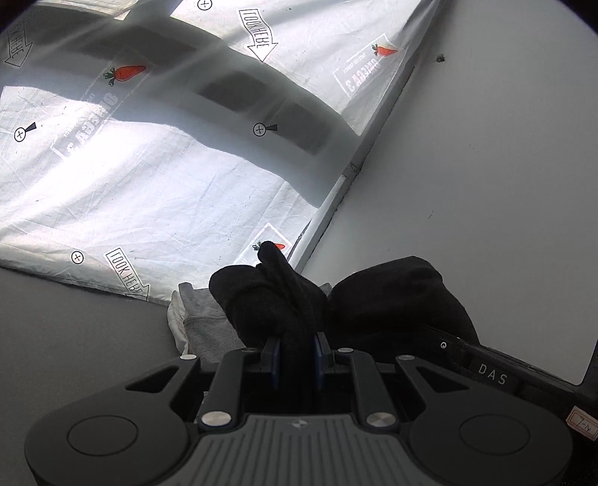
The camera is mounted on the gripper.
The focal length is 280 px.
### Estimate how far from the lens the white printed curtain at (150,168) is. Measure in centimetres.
I'd say 42.0 cm.

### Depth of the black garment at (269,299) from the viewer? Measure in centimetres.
The black garment at (269,299) sits about 14.6 cm away.

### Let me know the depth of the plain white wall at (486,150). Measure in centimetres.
32.9 cm.

